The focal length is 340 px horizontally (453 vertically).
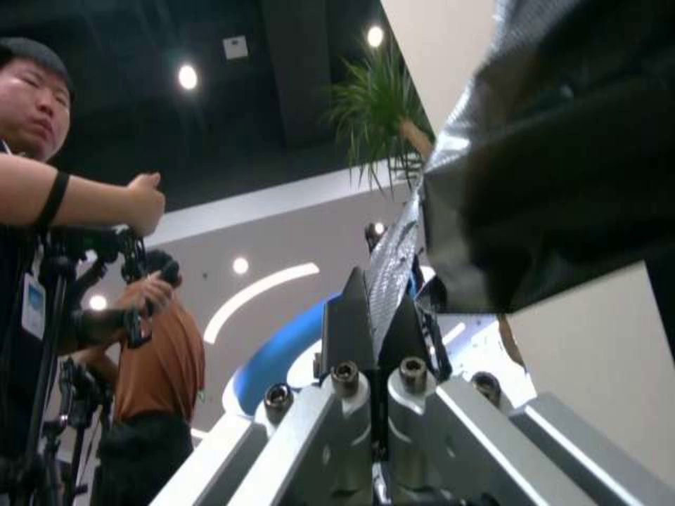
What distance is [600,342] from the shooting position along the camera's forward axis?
0.419 metres

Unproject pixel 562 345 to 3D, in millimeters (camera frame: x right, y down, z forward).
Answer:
(320, 96, 487)

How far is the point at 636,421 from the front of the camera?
0.385 metres

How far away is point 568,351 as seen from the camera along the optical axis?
0.477 meters

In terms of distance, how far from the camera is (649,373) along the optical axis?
359 mm

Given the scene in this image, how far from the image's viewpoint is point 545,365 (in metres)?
0.535

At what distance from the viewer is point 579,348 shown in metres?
0.456

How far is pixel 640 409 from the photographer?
378 mm

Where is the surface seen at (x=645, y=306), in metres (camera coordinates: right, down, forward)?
(0.316, 0.038, 0.352)

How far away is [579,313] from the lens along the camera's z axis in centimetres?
44.5

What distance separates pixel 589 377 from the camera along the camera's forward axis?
444 millimetres

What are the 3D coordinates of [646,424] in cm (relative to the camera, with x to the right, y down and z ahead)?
(33.7, 13.8, 37.3)
